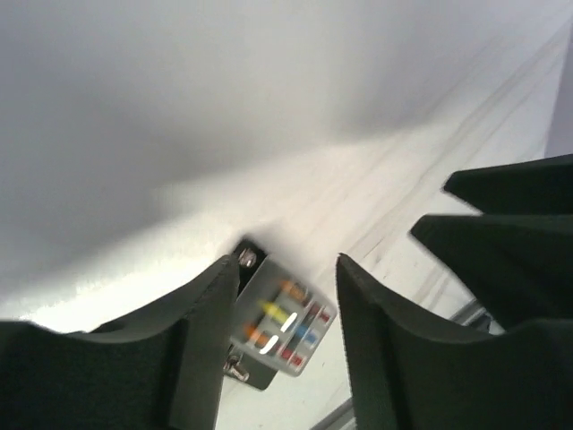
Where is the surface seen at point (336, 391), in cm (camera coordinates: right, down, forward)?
(4.1, 14.4, 28.8)

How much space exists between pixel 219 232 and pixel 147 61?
8.2 cm

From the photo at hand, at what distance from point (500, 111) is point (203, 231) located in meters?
0.349

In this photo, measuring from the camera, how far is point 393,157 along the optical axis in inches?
10.15

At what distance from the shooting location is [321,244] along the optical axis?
229 millimetres

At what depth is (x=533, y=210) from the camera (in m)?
0.189

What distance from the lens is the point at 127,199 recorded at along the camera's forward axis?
0.142 metres

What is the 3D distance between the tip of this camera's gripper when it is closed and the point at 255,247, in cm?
3.8

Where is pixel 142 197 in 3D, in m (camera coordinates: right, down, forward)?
(-0.060, -0.008, 0.146)

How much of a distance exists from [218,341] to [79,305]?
2.76 inches

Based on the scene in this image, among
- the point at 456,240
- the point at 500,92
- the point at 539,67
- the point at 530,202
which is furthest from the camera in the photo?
the point at 539,67

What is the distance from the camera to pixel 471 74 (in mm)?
305

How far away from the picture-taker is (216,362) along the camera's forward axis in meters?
0.106

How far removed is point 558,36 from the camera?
1.377ft

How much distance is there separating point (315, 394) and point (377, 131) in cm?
20.2

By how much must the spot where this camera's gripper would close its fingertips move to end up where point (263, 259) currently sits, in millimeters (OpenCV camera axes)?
(-6, 4, 33)

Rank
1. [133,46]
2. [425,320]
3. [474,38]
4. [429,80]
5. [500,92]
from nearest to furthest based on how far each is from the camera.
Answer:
[425,320] → [133,46] → [429,80] → [474,38] → [500,92]

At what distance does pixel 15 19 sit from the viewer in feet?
0.352

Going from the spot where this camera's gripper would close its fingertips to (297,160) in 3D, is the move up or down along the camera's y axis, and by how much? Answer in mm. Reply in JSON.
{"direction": "up", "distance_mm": 49}

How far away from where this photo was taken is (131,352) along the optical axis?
51mm

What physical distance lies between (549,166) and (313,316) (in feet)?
0.479

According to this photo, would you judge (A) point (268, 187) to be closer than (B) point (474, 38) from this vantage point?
Yes

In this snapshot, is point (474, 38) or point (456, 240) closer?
point (456, 240)

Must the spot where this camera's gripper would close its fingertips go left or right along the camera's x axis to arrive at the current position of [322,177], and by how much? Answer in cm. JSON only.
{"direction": "right", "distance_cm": 2.8}

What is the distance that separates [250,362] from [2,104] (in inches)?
6.61

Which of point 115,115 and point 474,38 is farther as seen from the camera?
point 474,38

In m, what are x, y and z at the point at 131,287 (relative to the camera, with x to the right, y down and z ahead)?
(-0.068, 0.031, 0.152)
